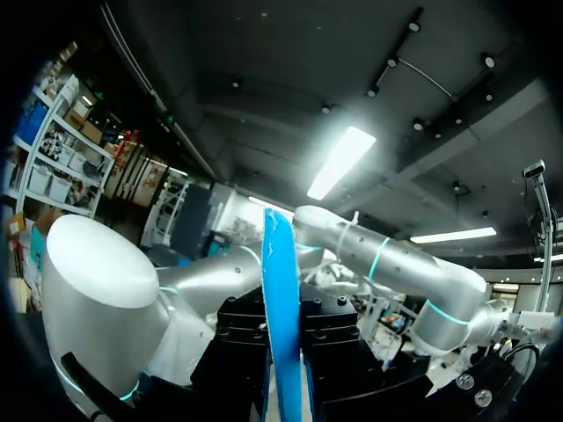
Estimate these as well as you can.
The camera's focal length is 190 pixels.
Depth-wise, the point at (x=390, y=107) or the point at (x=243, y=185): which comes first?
point at (x=390, y=107)
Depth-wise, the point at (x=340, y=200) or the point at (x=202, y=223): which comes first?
point at (x=202, y=223)
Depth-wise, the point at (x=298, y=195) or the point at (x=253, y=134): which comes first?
point at (x=253, y=134)
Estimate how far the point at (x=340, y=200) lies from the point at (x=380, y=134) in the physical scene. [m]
2.02
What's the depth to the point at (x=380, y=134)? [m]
1.89
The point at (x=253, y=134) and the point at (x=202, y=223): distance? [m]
1.96
